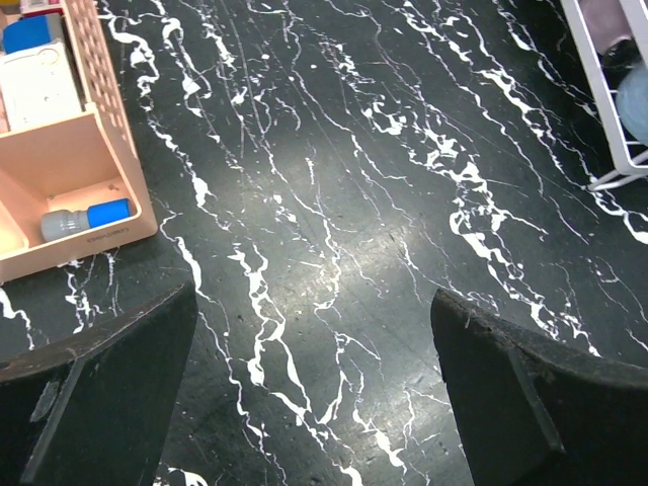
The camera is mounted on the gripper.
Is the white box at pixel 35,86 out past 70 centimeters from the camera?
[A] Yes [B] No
[B] No
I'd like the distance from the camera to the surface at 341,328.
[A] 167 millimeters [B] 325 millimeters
[B] 325 millimeters
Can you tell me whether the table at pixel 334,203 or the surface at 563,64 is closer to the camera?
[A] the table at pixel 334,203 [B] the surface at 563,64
[A] the table at pixel 334,203
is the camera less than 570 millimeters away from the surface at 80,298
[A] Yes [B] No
[A] Yes
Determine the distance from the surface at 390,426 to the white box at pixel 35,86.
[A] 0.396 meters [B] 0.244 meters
[A] 0.396 meters
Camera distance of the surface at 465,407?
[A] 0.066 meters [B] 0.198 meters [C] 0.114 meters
[C] 0.114 meters
